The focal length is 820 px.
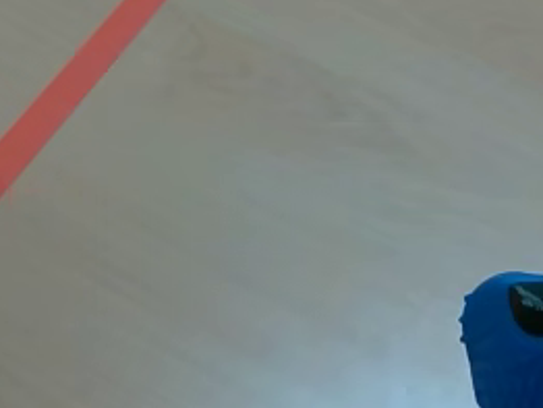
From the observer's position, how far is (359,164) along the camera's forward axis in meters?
0.42

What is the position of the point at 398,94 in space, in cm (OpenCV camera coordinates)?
(6.8, -5.9, 45.1)

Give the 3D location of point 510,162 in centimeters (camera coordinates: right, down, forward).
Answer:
(12.4, -2.1, 43.3)

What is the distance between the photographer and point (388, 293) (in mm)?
377

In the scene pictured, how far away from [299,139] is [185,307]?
0.11 meters

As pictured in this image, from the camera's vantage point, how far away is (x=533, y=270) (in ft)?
1.30

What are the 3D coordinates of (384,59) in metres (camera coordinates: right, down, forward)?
(0.062, -0.080, 0.465)

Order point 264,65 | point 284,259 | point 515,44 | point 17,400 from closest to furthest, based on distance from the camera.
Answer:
1. point 17,400
2. point 284,259
3. point 264,65
4. point 515,44

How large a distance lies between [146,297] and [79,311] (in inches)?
1.18

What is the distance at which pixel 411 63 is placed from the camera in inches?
18.35

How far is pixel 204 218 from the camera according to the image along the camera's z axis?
0.39m

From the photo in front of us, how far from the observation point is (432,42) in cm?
47.8

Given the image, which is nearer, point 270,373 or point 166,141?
point 270,373

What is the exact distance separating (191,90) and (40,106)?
79 millimetres

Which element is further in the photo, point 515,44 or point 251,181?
point 515,44

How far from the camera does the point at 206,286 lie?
365 mm

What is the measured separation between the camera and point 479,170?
428mm

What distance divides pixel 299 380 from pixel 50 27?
9.34 inches

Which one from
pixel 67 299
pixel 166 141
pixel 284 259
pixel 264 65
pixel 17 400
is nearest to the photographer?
pixel 17 400

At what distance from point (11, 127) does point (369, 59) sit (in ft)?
0.65

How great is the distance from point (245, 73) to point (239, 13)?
0.05 m

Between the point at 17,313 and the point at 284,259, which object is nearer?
the point at 17,313

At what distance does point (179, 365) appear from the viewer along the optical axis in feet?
1.12
